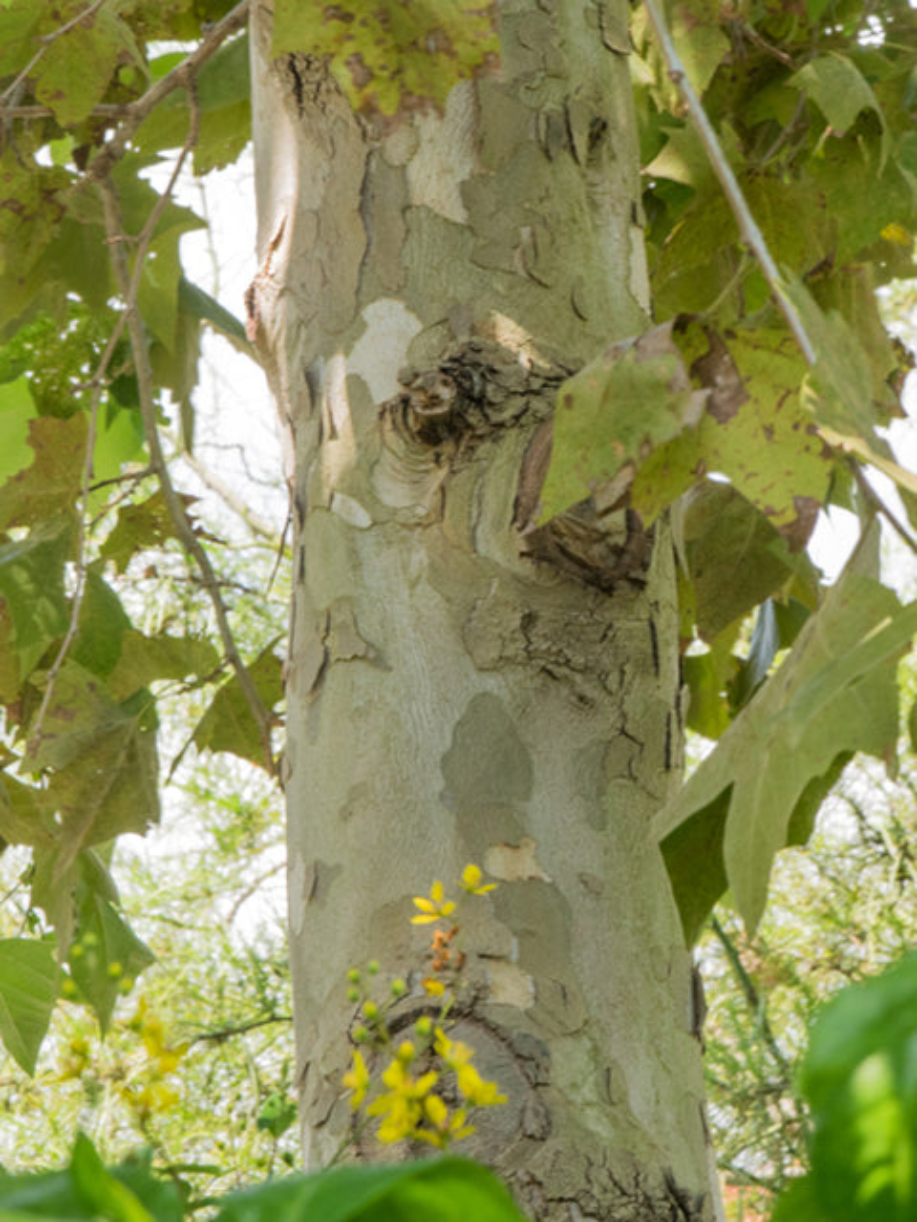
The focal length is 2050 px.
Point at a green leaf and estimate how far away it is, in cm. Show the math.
Position in the image: (744, 432)
Edges: (730, 329), (793, 548)
Size in pixels = sqrt((793 - 730)**2 + (548 - 329)**2) = 228 px
Real size ~ 12.9 cm
Distance from the camera = focal length * real size / size in pixels = 2050 * 12.9 / 228 = 116.0 cm
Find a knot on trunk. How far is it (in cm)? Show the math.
Position in the image: (470, 396)
Edges: (384, 417), (566, 373)
Size in pixels = sqrt((566 - 384)**2 + (417 - 373)**2) = 187 px
Real size ~ 12.2 cm
Distance from the camera = focal length * real size / size in pixels = 2050 * 12.2 / 187 = 133.7 cm
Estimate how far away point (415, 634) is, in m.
1.298
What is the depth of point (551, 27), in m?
1.502
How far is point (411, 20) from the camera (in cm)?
117.7
